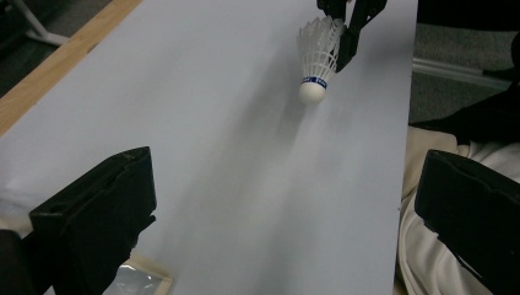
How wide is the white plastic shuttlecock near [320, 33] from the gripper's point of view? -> 3.5 centimetres.
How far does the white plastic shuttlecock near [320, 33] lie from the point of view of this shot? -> 26.0 centimetres.
